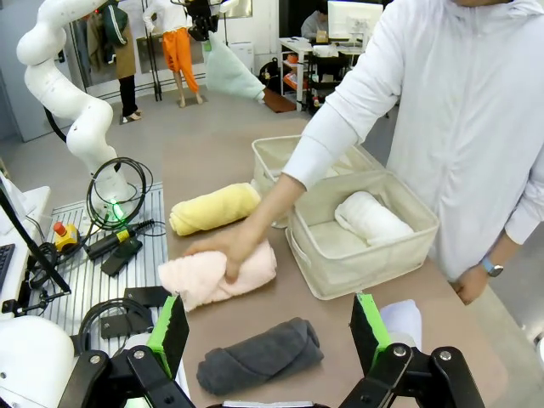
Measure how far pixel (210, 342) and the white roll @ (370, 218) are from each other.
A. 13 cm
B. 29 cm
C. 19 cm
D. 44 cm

D

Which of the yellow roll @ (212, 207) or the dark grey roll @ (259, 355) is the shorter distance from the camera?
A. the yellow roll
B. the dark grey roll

B

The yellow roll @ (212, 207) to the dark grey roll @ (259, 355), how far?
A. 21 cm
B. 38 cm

B

